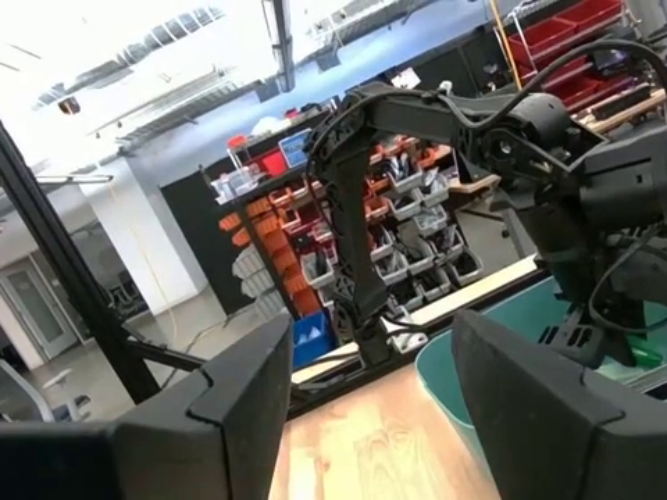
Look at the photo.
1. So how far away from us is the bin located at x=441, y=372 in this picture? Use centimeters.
48
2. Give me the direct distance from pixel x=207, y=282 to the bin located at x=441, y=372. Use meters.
4.68
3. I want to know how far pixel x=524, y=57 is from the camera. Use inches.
176
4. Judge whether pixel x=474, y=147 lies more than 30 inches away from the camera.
no
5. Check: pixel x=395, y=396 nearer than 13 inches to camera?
no
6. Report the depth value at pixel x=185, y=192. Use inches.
183
